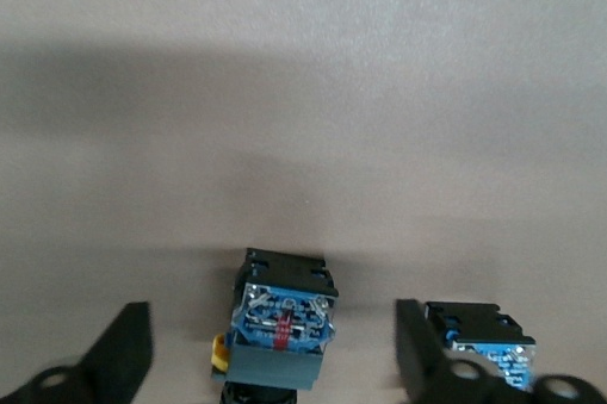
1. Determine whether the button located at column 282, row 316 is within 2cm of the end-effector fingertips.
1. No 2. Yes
2
